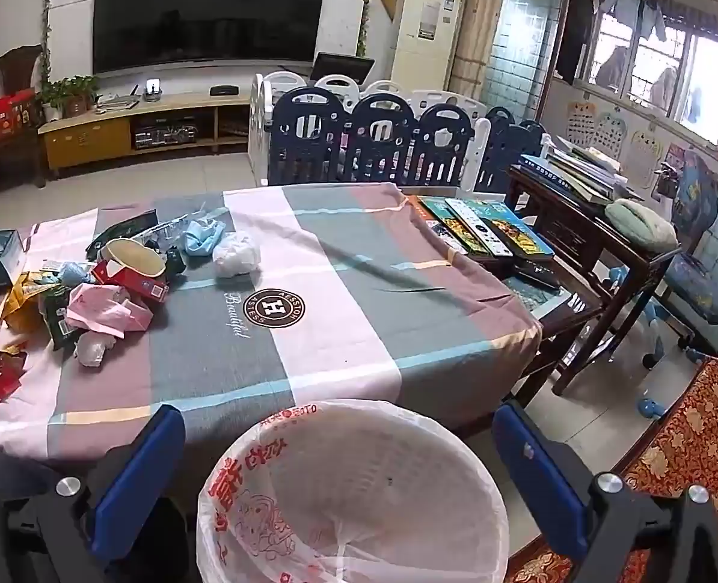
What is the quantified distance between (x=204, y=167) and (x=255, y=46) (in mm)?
1057

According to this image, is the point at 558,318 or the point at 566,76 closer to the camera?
the point at 558,318

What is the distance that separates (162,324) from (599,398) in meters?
1.328

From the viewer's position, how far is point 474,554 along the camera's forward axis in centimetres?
28.3

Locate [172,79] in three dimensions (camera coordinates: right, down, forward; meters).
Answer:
(-1.333, -1.563, 2.119)

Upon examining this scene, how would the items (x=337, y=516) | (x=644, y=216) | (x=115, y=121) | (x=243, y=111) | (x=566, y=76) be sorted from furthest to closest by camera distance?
(x=566, y=76), (x=243, y=111), (x=115, y=121), (x=644, y=216), (x=337, y=516)

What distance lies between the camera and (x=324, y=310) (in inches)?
19.77

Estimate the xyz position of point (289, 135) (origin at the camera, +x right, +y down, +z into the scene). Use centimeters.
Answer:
(-31.6, -72.8, 159.7)

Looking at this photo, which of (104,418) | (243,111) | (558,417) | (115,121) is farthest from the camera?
(243,111)

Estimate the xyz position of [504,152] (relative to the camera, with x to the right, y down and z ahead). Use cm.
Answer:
(91.5, -86.9, 208.4)

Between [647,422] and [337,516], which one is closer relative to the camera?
[337,516]

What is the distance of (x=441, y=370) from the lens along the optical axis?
1.508 ft

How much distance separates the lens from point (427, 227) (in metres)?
0.703

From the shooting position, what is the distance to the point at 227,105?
2078mm

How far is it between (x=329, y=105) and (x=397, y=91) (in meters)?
1.151

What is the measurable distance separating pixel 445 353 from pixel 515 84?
2836 mm

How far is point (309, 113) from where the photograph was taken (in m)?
1.556

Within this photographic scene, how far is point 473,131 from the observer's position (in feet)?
6.274

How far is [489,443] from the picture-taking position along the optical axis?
878 millimetres

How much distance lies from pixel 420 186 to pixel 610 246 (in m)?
1.327

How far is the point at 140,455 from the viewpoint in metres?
0.077

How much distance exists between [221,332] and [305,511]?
25.8 cm

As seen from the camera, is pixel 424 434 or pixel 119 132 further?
pixel 119 132
